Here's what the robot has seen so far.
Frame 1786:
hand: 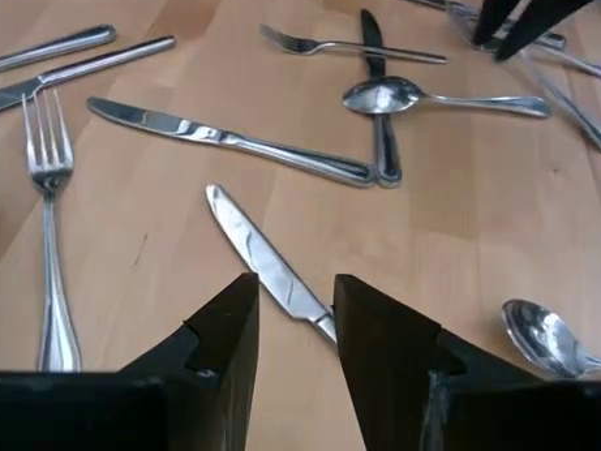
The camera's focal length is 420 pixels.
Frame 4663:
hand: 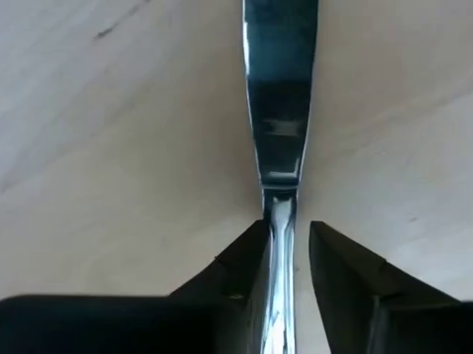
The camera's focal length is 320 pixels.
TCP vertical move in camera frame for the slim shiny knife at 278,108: Up.
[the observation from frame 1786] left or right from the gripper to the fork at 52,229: Left.
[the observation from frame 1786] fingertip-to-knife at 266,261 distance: 5.7 inches.
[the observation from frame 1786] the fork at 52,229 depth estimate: 10.0 inches.
